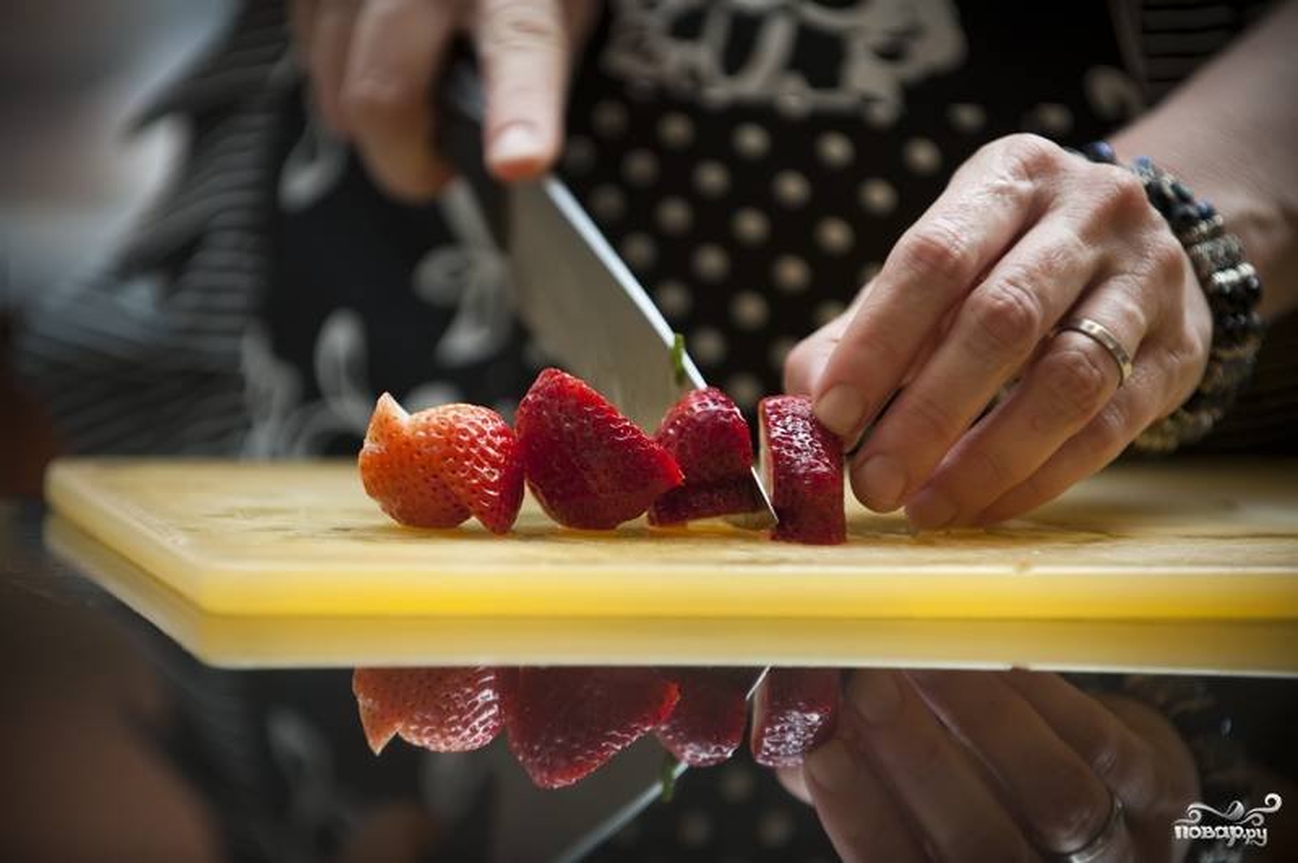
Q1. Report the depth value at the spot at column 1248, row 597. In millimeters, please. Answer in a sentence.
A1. The depth of the spot at column 1248, row 597 is 463 mm.

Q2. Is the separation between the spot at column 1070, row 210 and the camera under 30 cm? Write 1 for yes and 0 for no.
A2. 0

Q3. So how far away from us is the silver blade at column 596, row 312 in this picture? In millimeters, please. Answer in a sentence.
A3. The camera is separated from the silver blade at column 596, row 312 by 588 mm.

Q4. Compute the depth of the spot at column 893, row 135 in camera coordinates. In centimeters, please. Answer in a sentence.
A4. In camera coordinates, the spot at column 893, row 135 has a depth of 69.4 cm.

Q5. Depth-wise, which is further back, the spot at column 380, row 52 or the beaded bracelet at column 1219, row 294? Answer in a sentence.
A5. Between the spot at column 380, row 52 and the beaded bracelet at column 1219, row 294, the object deeper in the scene is the spot at column 380, row 52.

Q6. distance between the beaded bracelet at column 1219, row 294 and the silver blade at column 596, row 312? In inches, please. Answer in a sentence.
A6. The beaded bracelet at column 1219, row 294 and the silver blade at column 596, row 312 sit about 6.2 in from each other.

